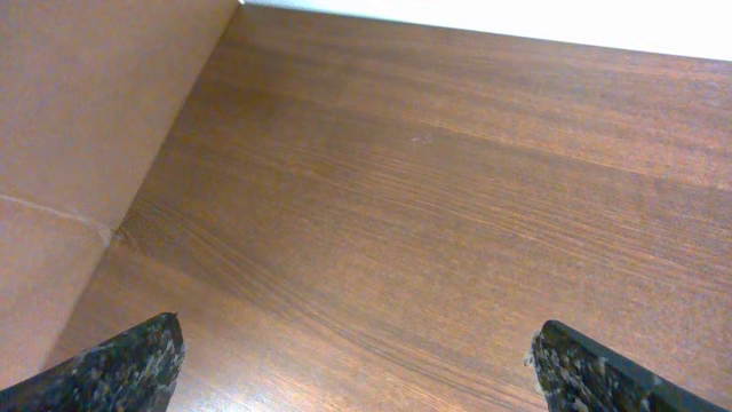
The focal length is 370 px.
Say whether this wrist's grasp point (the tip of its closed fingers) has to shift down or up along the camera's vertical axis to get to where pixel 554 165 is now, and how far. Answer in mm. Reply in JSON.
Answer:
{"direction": "up", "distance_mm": 79}

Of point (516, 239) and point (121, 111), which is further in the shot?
point (121, 111)

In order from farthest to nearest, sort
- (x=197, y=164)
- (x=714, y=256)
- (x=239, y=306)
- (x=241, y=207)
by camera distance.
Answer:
(x=197, y=164) → (x=241, y=207) → (x=239, y=306) → (x=714, y=256)

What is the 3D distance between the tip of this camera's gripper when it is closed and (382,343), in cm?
31.8

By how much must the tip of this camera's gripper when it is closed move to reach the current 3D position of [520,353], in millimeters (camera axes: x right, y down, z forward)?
(150, 108, 261)

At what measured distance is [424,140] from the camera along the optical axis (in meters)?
0.456

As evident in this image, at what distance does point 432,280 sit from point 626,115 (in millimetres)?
279

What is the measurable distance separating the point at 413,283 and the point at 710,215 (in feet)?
0.962

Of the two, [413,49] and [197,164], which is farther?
[197,164]

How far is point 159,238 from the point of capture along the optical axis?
20.20 inches

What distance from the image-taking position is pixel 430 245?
41.3 centimetres

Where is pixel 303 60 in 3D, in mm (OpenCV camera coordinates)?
(-94, -217, 549)

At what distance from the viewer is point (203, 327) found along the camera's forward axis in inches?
17.83

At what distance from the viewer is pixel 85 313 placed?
507mm

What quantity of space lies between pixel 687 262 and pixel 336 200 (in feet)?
1.190

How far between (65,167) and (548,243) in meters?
0.575

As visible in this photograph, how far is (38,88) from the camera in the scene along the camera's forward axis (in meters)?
0.413

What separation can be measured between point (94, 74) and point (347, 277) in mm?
403

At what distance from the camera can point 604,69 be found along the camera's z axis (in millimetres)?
425

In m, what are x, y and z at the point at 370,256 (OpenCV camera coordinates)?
(0.003, 0.058, 0.427)

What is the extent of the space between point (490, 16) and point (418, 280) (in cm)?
34.0

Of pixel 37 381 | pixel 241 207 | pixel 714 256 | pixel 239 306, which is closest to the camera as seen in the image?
pixel 37 381

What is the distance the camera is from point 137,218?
0.535m

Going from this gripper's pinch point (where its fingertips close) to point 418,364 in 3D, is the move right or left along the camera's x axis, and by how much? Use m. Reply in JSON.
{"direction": "right", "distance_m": 0.053}

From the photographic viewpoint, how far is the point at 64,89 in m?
0.435

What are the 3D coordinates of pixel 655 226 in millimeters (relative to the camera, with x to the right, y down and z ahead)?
(284, 19, 361)

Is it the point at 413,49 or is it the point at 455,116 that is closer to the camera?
the point at 455,116
